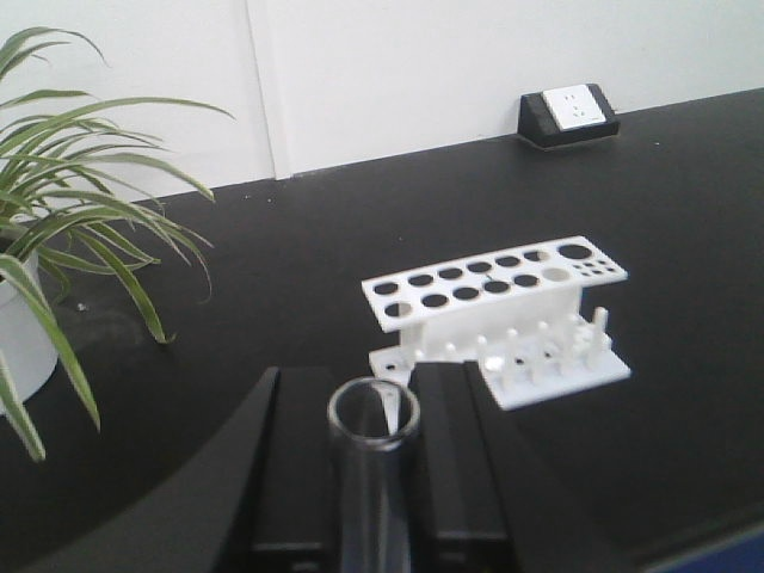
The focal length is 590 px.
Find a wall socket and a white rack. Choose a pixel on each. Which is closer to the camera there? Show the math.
Wall socket: pixel (574, 108), depth: about 101.8 cm
White rack: pixel (499, 309), depth: about 49.1 cm
Compare the depths: 49.1 < 101.8
Closer to the camera: white rack
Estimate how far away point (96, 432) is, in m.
0.51
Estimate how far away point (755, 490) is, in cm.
42.8
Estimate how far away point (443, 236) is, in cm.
77.0
